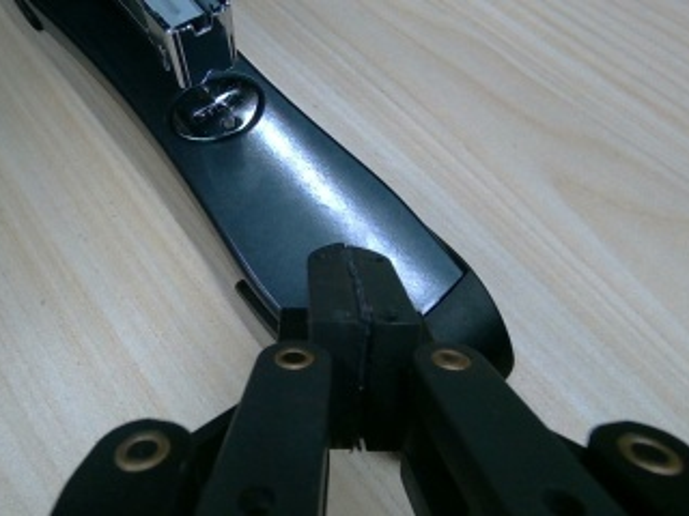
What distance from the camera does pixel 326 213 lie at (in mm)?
124

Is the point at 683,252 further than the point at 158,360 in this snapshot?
Yes

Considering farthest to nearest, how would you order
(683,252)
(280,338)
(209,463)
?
1. (683,252)
2. (280,338)
3. (209,463)

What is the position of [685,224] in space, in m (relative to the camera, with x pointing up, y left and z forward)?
(0.010, -0.104, 0.152)

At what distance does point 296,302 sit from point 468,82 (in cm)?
11.3

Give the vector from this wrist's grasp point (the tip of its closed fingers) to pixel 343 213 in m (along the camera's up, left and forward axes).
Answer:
(0.018, -0.001, 0.011)

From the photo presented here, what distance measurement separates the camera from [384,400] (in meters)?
0.08

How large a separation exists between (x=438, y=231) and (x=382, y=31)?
85 mm

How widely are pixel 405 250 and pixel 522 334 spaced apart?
4.1 centimetres

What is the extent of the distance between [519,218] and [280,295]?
0.08 m

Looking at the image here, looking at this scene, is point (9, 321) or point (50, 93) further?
point (50, 93)

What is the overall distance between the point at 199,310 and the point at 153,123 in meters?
0.06

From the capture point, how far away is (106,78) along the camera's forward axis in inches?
5.64

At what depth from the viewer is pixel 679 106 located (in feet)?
0.56

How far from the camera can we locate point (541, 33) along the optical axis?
0.18 metres

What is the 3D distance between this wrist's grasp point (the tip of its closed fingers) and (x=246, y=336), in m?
0.03

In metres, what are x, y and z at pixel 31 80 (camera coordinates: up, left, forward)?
(0.062, 0.109, 0.153)

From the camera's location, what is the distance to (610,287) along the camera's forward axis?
140 millimetres

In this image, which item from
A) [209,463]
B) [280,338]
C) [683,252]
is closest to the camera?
[209,463]

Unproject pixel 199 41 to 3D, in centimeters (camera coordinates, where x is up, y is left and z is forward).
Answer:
(5.3, 3.5, 11.0)

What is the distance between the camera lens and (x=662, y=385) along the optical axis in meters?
0.13

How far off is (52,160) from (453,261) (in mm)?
126

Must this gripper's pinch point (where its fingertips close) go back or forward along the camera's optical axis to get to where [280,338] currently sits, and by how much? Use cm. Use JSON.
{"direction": "back", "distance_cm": 2.7}

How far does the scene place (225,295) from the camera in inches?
5.05

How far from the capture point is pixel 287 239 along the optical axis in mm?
120

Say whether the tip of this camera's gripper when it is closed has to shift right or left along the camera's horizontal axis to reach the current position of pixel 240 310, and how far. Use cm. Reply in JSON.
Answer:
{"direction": "left", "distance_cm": 2.7}

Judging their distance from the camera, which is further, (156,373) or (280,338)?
(156,373)
